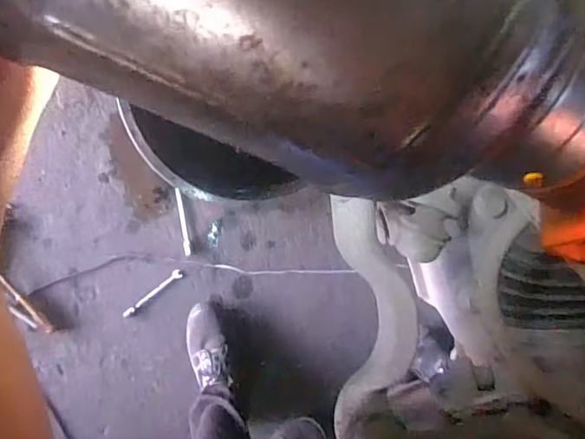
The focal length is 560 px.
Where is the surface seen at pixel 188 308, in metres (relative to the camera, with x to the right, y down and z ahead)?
(-0.252, 0.215, 1.338)

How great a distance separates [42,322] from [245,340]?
48.3cm

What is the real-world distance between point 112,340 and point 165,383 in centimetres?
16.4

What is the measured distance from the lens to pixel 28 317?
127.0cm

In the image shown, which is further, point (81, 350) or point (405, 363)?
point (81, 350)

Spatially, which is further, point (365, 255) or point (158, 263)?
point (158, 263)

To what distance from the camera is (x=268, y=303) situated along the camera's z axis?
1.38 m

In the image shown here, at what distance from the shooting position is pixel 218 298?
136.2 cm

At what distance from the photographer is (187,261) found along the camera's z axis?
135.0cm

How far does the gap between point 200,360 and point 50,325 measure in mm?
364

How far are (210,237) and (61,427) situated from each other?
55.9 centimetres

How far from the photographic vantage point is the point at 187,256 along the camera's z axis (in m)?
1.35

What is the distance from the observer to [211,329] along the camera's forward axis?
51.73 inches

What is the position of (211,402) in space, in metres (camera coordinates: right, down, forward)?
(-0.170, 0.386, 1.163)

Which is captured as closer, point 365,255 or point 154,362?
point 365,255

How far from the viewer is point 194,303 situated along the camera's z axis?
1.34m

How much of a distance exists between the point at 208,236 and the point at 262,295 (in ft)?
0.65

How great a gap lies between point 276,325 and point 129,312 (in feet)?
1.17

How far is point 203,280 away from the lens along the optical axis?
1354 mm

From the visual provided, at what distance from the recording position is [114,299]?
4.327ft

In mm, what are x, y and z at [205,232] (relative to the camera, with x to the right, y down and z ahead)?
(-216, 31, 1373)
